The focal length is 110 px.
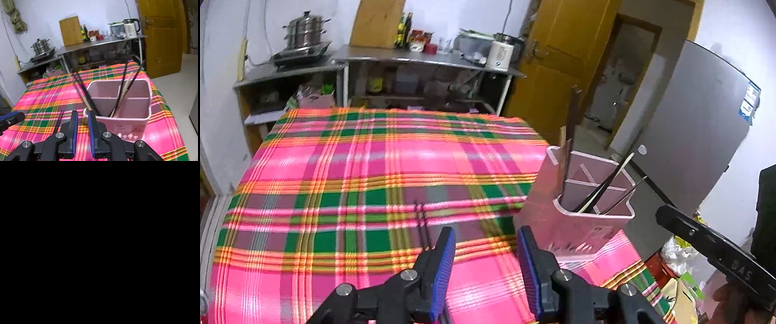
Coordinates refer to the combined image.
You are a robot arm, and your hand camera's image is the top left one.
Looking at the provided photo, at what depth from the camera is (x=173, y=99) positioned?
1.179 metres

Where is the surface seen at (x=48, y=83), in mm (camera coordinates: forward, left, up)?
(653, 325, -16)

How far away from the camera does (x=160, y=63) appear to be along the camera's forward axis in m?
1.511

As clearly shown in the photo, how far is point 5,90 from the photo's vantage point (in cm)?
101.7

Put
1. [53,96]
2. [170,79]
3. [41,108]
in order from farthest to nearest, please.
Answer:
[170,79]
[53,96]
[41,108]

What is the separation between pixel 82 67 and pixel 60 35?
0.629 meters

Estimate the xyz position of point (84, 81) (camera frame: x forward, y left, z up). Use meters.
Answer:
(0.572, 0.074, -0.004)

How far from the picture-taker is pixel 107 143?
71 millimetres

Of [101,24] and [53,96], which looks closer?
[53,96]

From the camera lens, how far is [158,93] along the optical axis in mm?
371

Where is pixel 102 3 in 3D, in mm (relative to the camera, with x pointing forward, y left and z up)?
(1351, -96, 1166)

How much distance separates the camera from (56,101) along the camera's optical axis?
1.492 ft

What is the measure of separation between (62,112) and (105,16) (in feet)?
5.096

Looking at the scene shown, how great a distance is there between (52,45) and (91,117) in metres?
1.780

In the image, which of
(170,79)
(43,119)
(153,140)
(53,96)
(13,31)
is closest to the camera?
(153,140)

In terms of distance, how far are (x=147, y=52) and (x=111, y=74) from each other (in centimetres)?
110.6

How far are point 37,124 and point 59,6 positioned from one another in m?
1.664

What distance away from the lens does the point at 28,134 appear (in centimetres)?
31.1

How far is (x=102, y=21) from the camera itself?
1.490 metres

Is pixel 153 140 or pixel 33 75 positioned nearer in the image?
pixel 153 140

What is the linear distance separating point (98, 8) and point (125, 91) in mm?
1614

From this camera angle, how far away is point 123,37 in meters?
1.271
